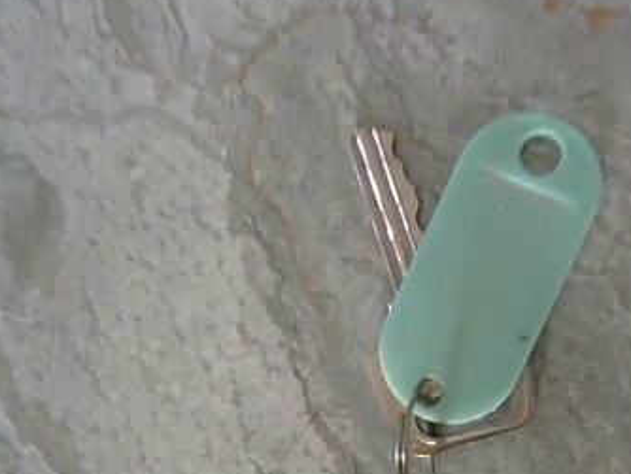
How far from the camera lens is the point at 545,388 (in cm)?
10.8

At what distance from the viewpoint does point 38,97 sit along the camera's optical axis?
14.5 cm

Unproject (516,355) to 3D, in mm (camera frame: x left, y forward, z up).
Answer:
(-31, 109, -18)

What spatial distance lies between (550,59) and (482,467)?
0.208 feet

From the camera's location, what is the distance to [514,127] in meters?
0.11

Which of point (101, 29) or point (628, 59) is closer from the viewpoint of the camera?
point (628, 59)

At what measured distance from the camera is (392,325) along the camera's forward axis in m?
0.12

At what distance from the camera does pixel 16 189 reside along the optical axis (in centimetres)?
14.5

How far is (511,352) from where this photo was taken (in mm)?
110

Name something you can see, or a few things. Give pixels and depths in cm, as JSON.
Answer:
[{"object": "keys", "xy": [492, 269], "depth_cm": 11.2}]

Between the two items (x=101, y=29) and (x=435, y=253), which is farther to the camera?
(x=101, y=29)

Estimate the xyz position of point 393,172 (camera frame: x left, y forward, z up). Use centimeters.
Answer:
(-1.3, 11.9, 1.0)

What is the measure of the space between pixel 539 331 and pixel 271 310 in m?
0.04

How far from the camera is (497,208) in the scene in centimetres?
11.2

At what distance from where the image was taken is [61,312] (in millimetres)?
140

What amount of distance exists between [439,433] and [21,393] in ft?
0.26

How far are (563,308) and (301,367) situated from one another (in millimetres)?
44
